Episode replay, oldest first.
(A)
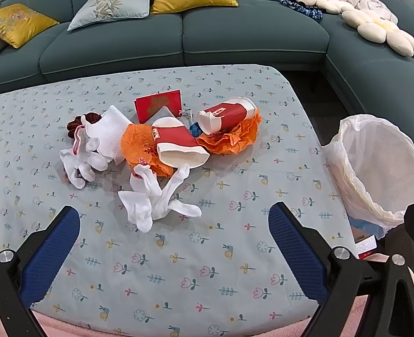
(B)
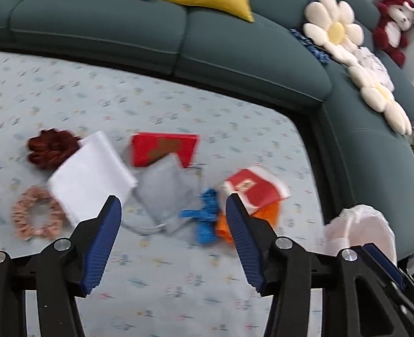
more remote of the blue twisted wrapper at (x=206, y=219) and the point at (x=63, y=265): the blue twisted wrapper at (x=206, y=219)
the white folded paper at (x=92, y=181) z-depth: 27.3cm
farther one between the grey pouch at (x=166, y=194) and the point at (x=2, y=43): the point at (x=2, y=43)
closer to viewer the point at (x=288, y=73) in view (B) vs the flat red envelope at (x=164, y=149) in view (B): the flat red envelope at (x=164, y=149) in view (B)
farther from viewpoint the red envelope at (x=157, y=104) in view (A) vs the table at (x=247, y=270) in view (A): the red envelope
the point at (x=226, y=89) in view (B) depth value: 94.2cm
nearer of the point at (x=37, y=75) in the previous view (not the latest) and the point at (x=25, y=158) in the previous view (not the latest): the point at (x=25, y=158) in the previous view (not the latest)
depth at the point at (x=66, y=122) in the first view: 45.8cm
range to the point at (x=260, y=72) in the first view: 56.3cm
